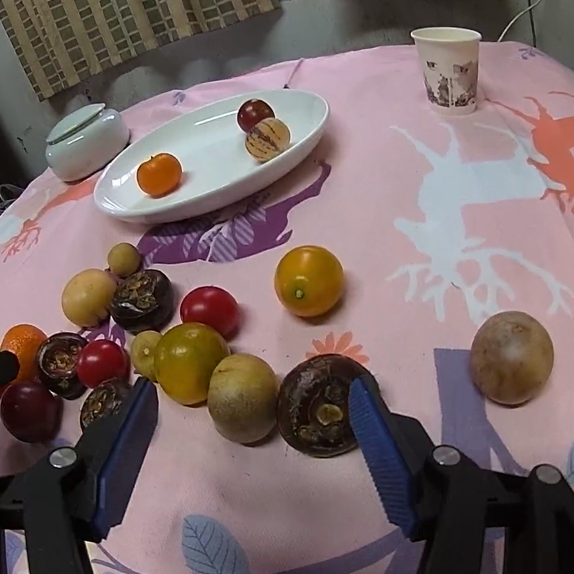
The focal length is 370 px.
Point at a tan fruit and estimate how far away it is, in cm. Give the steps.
Position in the image: (242, 397)
Opposite edges: (207, 396), (276, 401)
Apparent span = √((276 − 207)² + (401 − 396)²) = 69 px
Real span ≈ 2.9 cm
Distance = focal length × real span / apparent span = 370 × 2.9 / 69 = 15.6 cm
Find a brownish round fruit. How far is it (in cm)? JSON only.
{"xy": [511, 353], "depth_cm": 12.4}
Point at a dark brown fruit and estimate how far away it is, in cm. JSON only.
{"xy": [313, 400], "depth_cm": 13.8}
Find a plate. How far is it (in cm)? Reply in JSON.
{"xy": [208, 167], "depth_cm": 36.8}
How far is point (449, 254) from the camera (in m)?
0.200
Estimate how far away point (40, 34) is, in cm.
91.0
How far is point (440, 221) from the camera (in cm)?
21.9
